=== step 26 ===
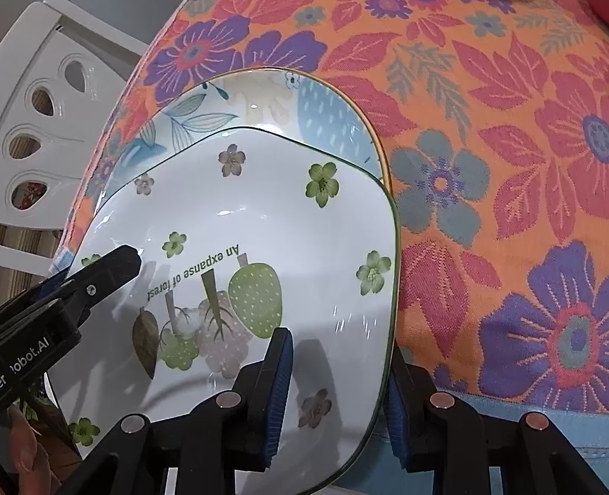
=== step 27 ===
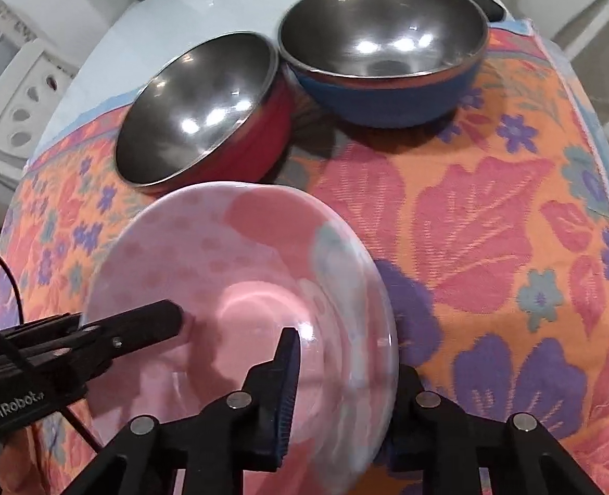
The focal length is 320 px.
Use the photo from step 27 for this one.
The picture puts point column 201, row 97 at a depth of 0.200 metres.
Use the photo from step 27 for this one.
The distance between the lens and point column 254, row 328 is 0.168 metres.
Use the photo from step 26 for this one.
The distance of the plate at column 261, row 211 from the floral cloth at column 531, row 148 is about 0.161 metres.
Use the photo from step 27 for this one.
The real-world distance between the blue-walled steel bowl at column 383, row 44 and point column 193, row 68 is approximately 0.130 metres.
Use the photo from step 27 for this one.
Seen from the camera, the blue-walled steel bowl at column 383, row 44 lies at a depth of 0.177 metres.
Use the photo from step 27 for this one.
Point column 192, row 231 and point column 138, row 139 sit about 0.099 metres from each other.
